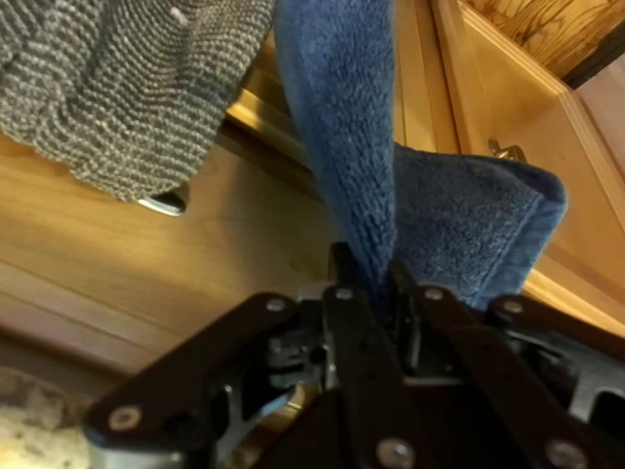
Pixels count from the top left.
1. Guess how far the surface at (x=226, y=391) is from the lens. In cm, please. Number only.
9.8
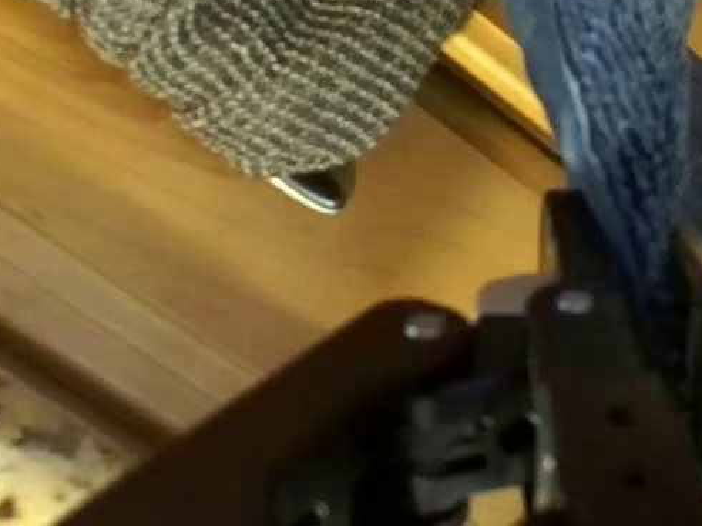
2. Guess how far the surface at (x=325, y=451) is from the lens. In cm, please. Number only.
10.4
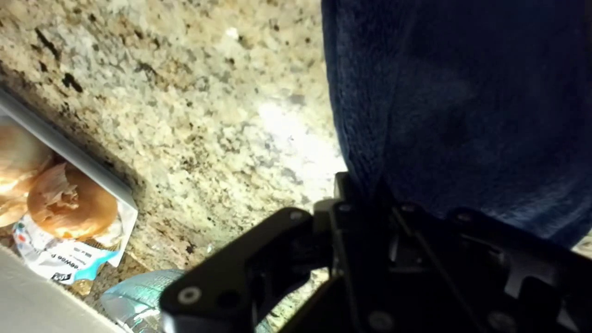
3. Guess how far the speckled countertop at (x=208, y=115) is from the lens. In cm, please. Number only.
31.6
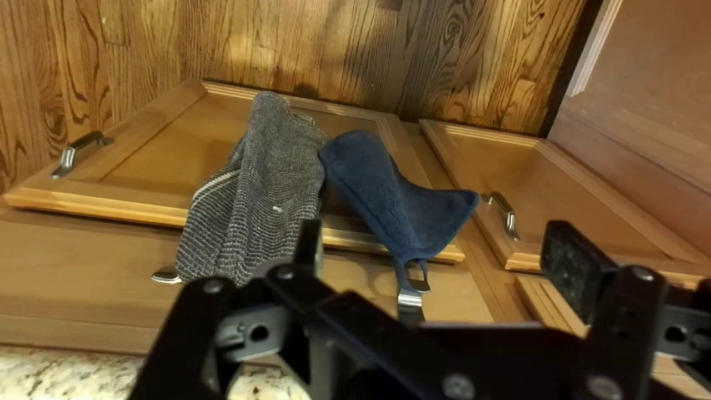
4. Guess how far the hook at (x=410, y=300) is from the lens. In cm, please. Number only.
34.4
